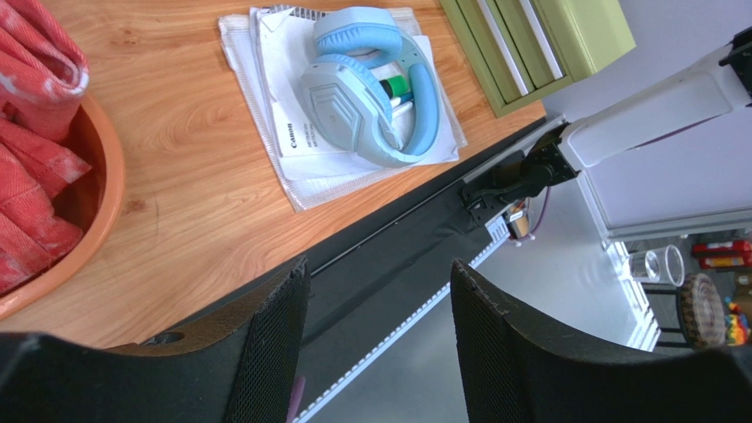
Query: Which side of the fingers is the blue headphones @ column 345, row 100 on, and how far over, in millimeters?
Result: 40 millimeters to the left
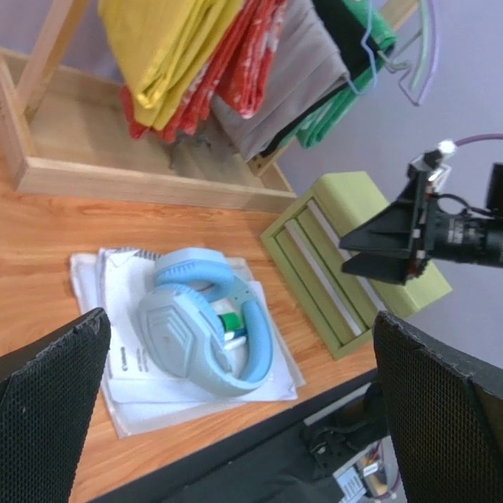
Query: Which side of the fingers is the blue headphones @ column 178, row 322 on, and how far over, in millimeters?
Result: 74 millimeters to the left
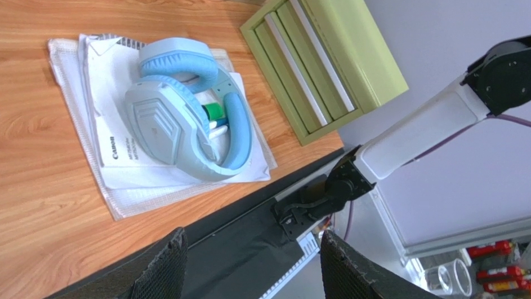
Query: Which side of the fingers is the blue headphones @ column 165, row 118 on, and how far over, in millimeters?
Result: 106 millimeters to the left
